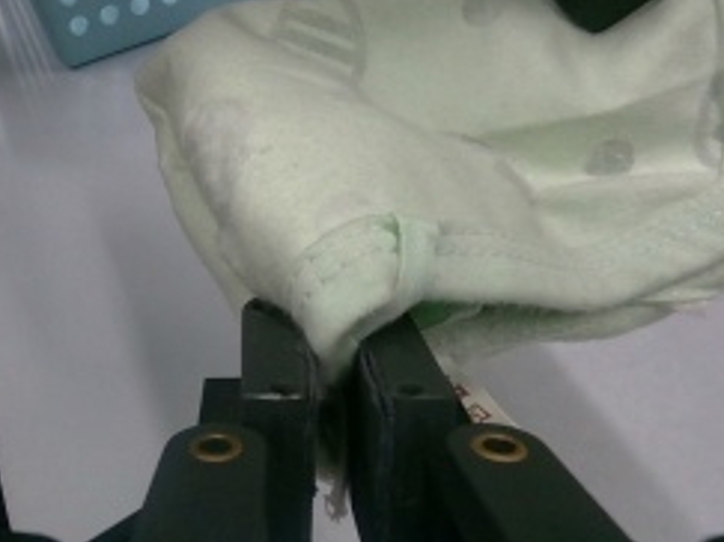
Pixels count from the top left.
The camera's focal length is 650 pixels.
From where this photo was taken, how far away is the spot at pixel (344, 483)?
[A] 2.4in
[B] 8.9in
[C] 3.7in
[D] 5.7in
[C] 3.7in

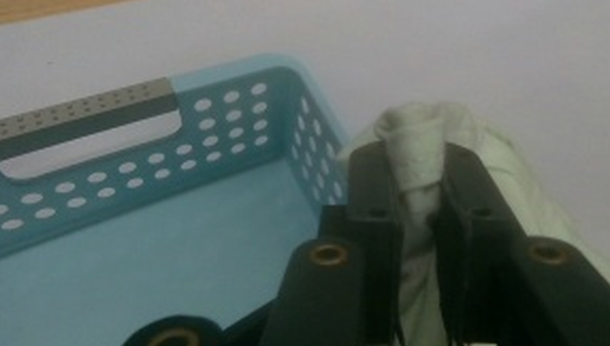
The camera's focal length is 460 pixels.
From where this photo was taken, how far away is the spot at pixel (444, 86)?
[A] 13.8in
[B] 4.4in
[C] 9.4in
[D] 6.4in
[A] 13.8in

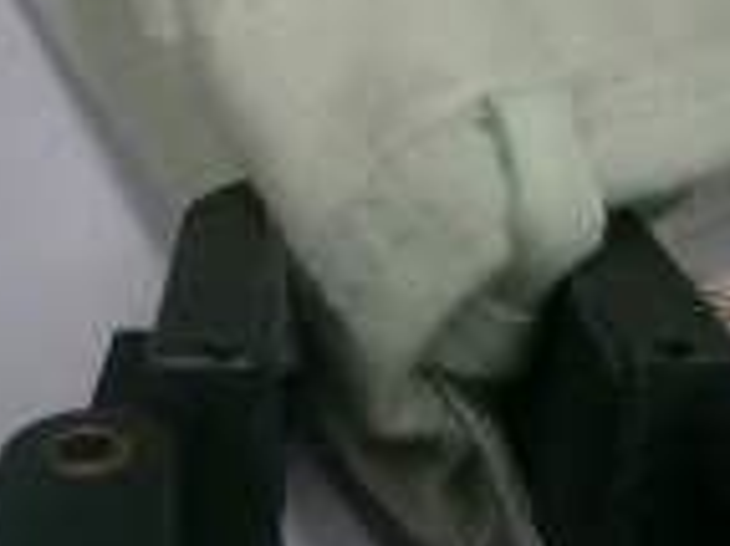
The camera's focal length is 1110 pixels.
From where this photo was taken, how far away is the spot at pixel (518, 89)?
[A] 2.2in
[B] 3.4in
[B] 3.4in

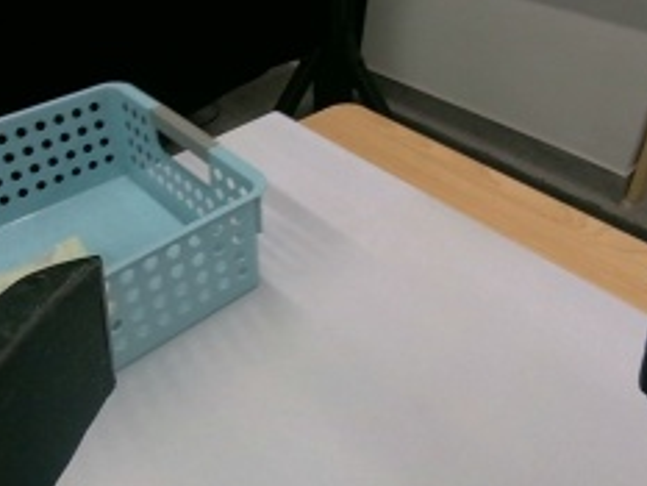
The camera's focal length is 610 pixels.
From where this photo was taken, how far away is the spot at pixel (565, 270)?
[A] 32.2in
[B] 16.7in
[B] 16.7in

